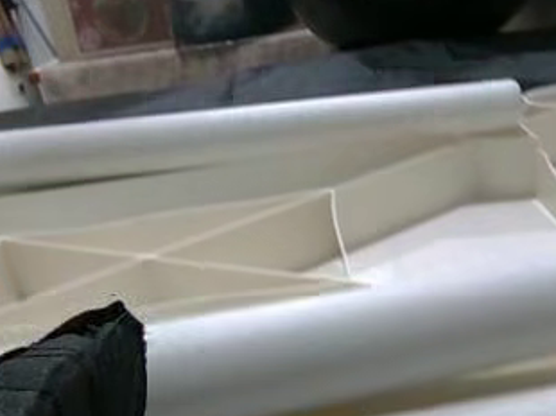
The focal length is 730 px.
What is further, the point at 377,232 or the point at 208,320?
the point at 377,232

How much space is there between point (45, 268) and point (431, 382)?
0.21 meters

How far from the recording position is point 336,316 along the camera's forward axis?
183mm

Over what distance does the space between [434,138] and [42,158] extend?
8.98 inches

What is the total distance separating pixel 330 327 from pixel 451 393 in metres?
0.04

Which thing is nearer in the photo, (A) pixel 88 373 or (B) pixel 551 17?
(A) pixel 88 373

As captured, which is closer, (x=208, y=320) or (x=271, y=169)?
(x=208, y=320)

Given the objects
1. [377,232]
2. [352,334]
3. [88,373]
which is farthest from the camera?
[377,232]

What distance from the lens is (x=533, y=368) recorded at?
0.605 feet

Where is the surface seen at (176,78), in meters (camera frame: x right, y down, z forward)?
(-0.169, -0.218, 1.259)

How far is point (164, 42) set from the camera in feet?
4.18

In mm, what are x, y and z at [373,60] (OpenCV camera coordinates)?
(110, -167, 830)

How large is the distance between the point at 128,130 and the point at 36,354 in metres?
0.36

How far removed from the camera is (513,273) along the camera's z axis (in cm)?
19.1

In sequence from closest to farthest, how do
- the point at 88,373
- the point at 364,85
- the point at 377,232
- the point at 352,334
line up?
the point at 88,373 → the point at 352,334 → the point at 377,232 → the point at 364,85

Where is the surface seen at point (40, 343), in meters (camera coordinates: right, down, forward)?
(-0.029, 0.017, 0.090)

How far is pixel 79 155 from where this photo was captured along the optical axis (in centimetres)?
43.4

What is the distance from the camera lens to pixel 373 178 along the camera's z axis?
38.1 centimetres

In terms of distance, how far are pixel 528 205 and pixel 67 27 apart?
1.07 meters

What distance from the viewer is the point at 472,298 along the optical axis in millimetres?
185

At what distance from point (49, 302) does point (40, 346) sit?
175mm

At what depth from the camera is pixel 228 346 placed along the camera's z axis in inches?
7.05

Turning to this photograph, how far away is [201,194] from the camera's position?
16.71 inches
